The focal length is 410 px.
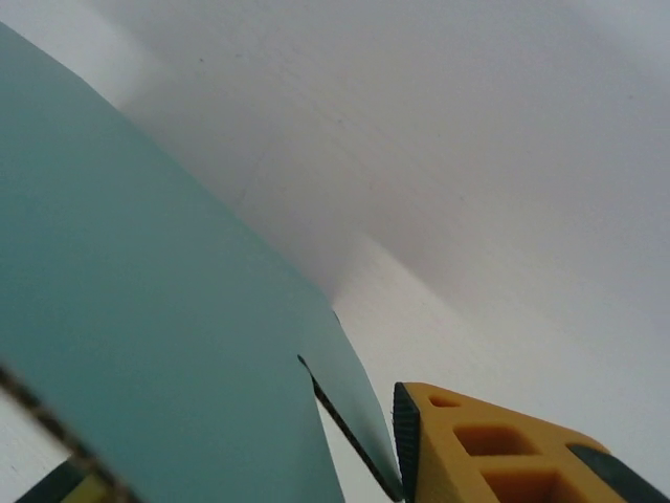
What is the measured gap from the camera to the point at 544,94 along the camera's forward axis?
183mm

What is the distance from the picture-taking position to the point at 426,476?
67 mm

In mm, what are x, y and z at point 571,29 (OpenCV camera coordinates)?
(104, -98, 180)

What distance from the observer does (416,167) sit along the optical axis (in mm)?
190

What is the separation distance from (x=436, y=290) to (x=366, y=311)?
3.4 cm

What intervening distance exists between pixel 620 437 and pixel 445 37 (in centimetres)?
20.5

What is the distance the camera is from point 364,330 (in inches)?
7.82

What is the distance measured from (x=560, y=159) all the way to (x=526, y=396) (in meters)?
0.112

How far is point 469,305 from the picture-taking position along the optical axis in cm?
19.4

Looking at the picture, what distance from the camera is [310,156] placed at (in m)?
0.194

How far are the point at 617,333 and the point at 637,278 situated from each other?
0.089ft

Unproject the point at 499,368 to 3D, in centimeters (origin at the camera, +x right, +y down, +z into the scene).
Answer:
(7.8, 5.6, 19.5)

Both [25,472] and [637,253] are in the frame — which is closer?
[637,253]

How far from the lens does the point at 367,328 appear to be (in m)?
0.198

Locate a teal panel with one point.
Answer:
(158, 347)

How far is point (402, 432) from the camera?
0.283ft
